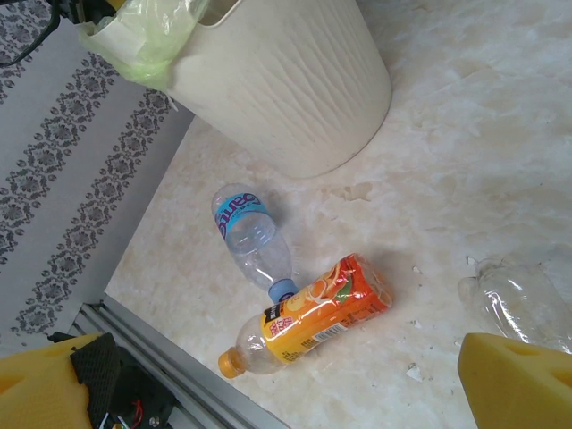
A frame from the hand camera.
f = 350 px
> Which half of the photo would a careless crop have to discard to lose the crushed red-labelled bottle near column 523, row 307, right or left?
right
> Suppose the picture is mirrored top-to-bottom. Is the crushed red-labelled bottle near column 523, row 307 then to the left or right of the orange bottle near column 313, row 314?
right
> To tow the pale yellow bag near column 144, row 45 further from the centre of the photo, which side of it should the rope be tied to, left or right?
left
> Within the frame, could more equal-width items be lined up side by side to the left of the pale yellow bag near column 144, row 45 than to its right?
no
